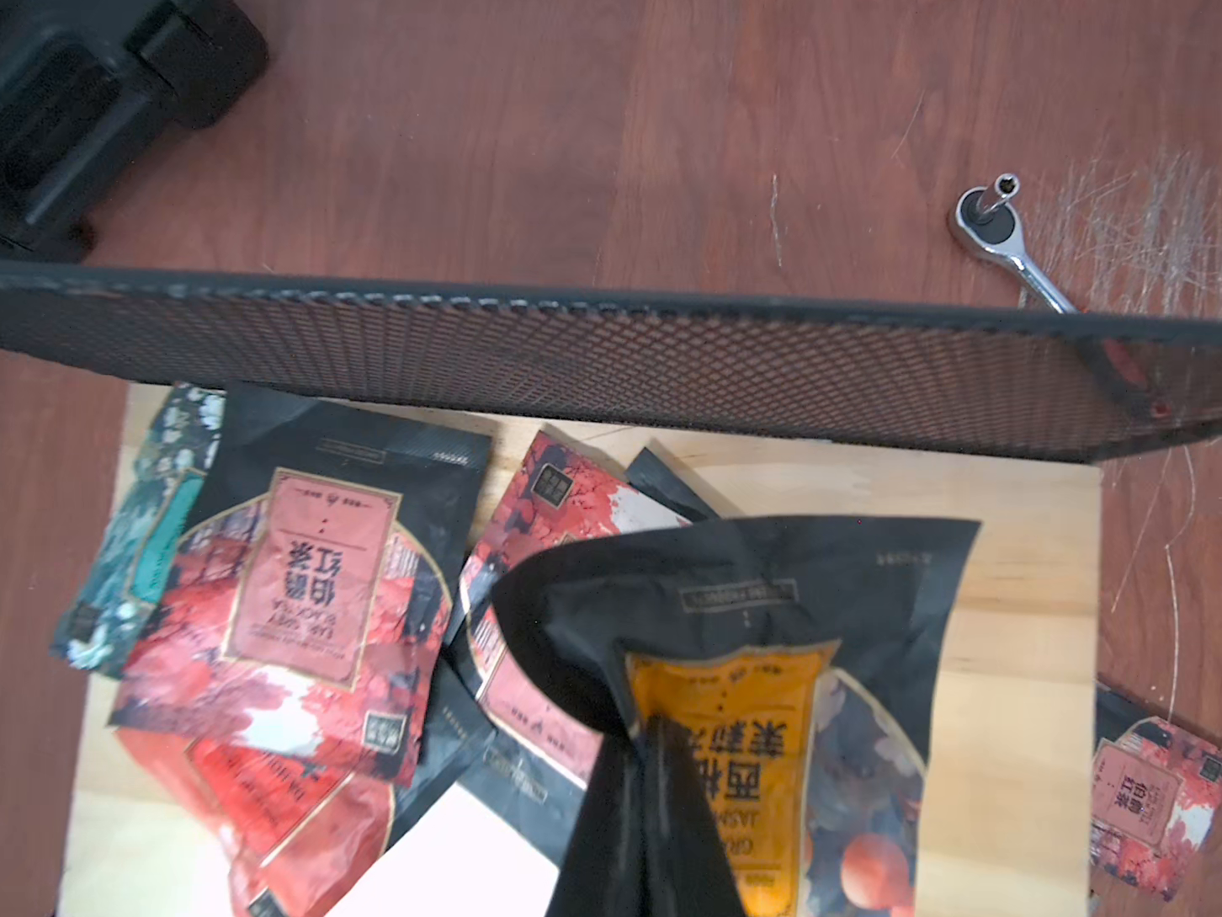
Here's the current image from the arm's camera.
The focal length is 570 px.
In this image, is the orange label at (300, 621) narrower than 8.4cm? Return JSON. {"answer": true}
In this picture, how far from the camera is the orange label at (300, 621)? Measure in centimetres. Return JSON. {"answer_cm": 15.3}
